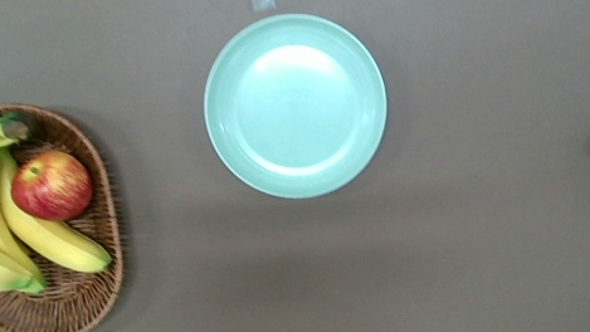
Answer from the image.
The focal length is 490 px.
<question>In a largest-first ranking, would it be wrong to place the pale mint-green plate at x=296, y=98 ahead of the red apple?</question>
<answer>No</answer>
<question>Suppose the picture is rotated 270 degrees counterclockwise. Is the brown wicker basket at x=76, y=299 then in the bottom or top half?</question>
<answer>Top</answer>
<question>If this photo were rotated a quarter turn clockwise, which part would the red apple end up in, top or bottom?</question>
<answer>Top</answer>
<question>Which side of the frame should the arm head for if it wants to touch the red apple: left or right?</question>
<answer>Left</answer>
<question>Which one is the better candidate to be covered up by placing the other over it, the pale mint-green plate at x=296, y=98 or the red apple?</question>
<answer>The red apple</answer>
